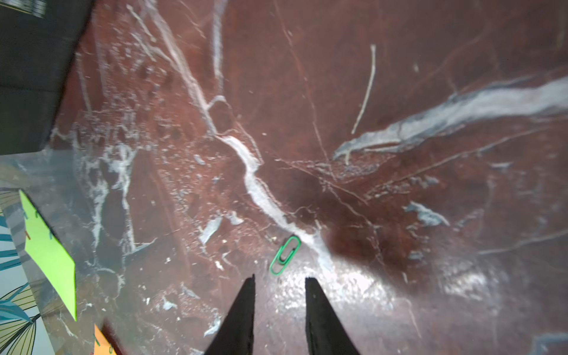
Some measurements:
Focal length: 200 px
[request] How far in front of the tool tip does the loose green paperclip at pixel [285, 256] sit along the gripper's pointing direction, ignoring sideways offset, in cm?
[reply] 2.6 cm ahead.
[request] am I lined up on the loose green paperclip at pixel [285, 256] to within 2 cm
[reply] yes
